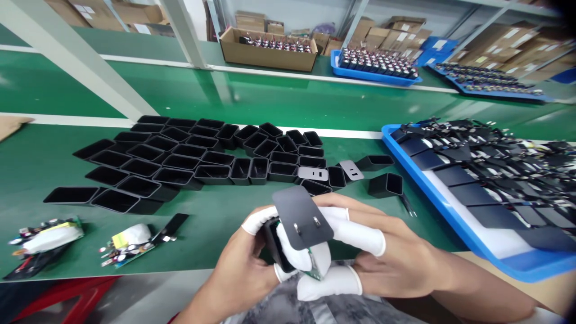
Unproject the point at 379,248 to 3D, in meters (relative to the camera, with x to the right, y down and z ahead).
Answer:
(0.059, 0.072, 0.088)

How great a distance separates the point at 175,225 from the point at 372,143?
51.2cm

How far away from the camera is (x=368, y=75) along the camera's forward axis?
0.641 metres

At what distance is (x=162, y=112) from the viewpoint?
1.284 feet

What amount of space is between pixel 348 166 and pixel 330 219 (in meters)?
0.205

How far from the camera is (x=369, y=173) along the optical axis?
346mm

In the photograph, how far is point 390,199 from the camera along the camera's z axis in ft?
1.002

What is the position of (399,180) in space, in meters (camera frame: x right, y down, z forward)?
(0.225, 0.051, 0.279)

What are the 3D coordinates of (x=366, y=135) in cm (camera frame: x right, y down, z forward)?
(24.7, -10.1, 42.8)

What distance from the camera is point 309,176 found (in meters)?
0.259

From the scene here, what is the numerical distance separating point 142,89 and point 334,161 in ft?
1.926

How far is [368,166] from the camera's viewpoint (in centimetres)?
34.6

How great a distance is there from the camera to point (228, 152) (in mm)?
331

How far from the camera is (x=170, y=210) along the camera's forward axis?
247 mm

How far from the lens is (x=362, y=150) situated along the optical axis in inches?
15.22
